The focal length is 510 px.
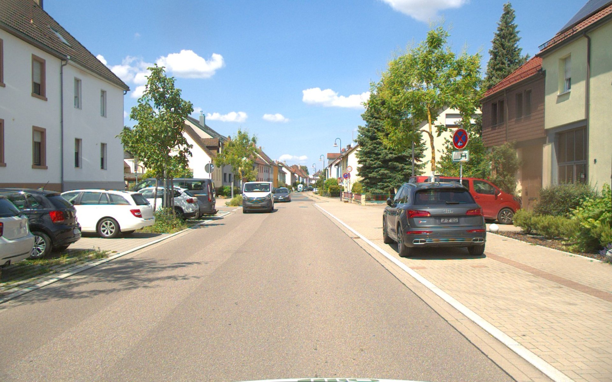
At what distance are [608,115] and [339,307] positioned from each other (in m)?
14.6

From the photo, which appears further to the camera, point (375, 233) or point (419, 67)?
point (375, 233)

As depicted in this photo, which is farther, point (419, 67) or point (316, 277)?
point (419, 67)

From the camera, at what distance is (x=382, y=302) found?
6902mm

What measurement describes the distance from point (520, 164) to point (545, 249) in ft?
43.7

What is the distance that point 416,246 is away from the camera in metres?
11.6

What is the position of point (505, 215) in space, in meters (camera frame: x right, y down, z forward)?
(8.29, 1.11, 21.99)

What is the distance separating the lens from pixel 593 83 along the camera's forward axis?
59.0ft

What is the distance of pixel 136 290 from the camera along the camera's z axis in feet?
25.5

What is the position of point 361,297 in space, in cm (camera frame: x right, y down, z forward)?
(72, 148, 729)

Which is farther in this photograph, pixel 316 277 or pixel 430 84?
pixel 430 84

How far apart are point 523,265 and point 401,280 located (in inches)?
115

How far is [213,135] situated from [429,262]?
225 ft

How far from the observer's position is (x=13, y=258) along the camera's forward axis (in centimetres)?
860

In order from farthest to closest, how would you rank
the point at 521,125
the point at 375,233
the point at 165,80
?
the point at 521,125, the point at 165,80, the point at 375,233

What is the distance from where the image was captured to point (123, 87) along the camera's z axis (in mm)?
33280

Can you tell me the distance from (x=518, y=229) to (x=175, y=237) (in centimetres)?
1172

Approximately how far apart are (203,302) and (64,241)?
5849 millimetres

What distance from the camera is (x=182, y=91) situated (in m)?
19.4

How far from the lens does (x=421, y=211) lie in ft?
36.4

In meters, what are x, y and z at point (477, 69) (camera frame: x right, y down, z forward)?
(4.73, -3.21, 14.63)

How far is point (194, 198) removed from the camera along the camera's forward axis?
23.0 m

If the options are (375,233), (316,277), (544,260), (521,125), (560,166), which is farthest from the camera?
(521,125)
